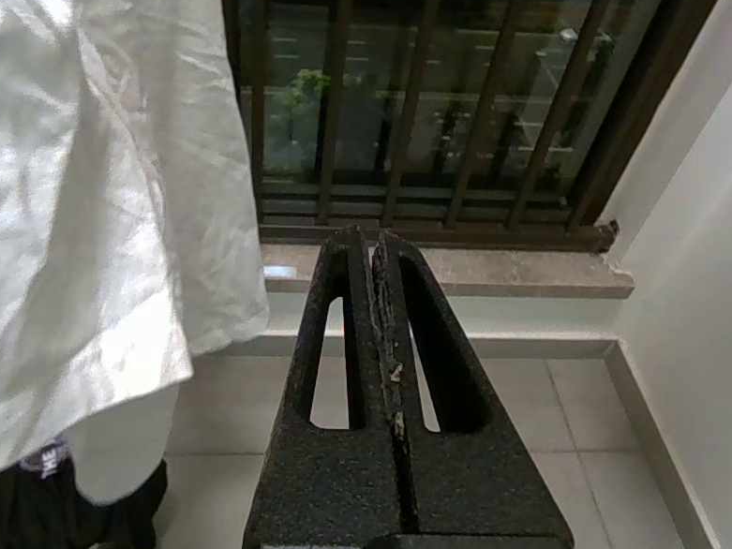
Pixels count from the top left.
Length of the straight line joining point <253, 52> and point <538, 363>?
A) 5 ft B) 3 ft
B
how far away is point <592, 231> from point <451, 174>
A) 6 ft B) 2 ft C) 3 ft D) 1 ft
D
What's the depth to point <451, 174>?
A) 6 ft B) 4 ft
B
Camera-wise, point <538, 363> or point <397, 122>, which is closer?
A) point <538, 363> B) point <397, 122>
B
Okay, point <592, 231> versus point <80, 533>: which one's closer to the camera?
A) point <80, 533> B) point <592, 231>
A
How distant is point <80, 533> from point <397, 122>?
A) 3 ft B) 4 ft
A
What's the z-distance of point <208, 434> from the camera?
A) 7 ft B) 4 ft C) 13 ft D) 24 ft
B
